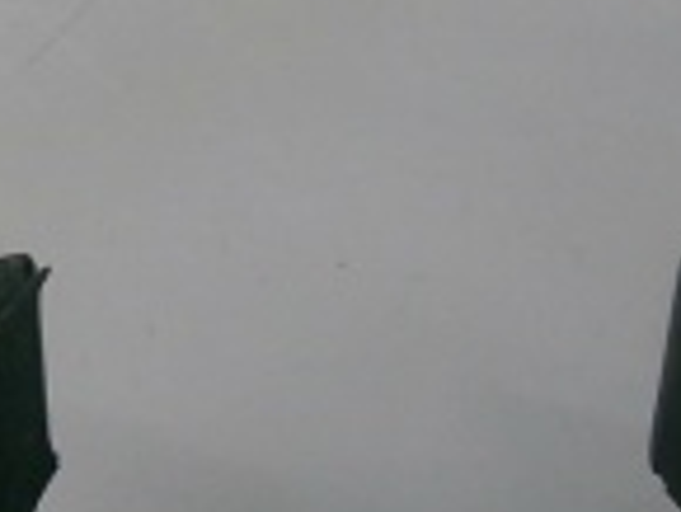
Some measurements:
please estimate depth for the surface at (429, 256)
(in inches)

7.1 in

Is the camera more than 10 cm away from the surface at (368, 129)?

yes

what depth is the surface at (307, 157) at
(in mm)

204 mm

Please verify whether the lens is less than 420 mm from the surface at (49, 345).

yes

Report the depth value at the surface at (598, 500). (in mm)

143 mm

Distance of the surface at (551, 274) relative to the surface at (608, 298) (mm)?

10 mm

